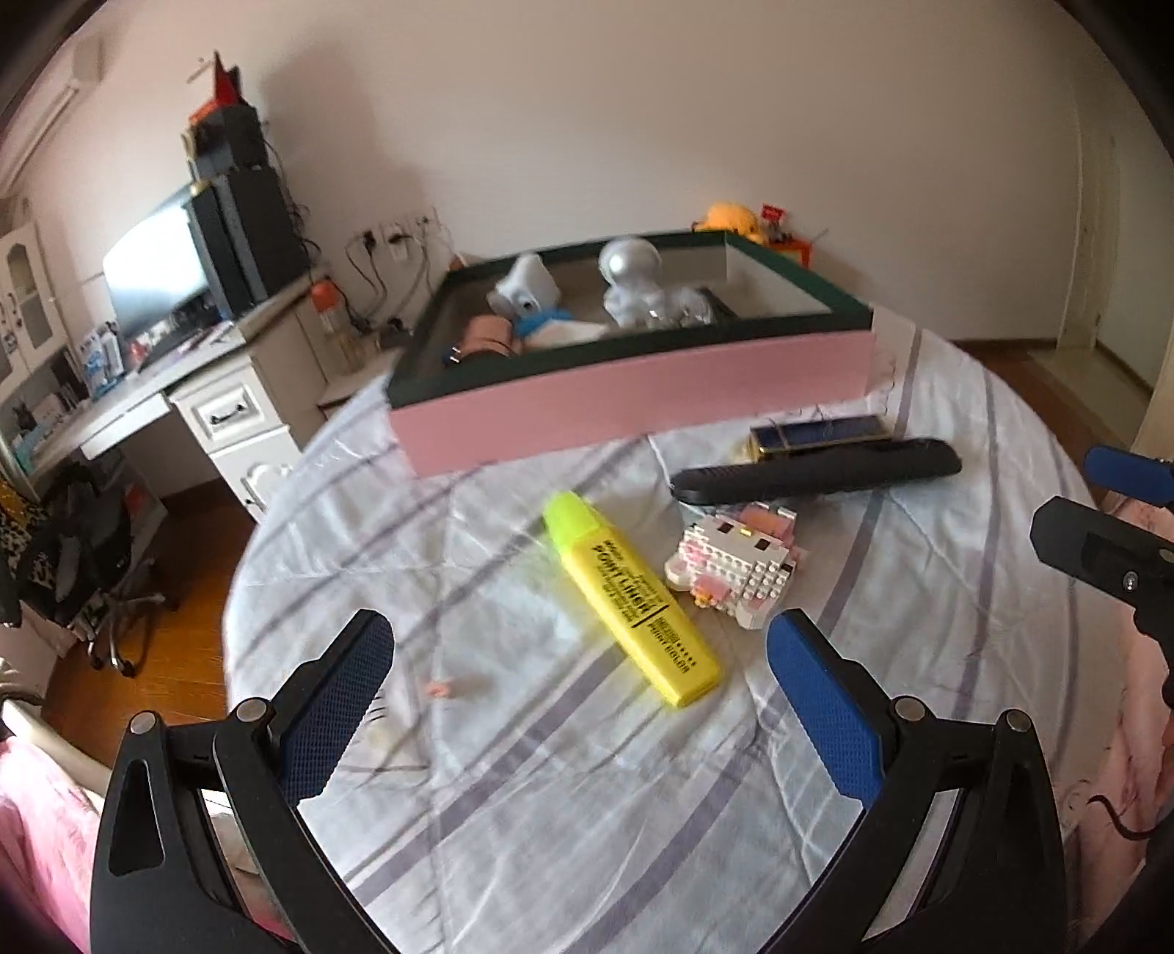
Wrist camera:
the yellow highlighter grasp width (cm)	2.5
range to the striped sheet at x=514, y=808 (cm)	11.0
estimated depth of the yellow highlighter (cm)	15.1
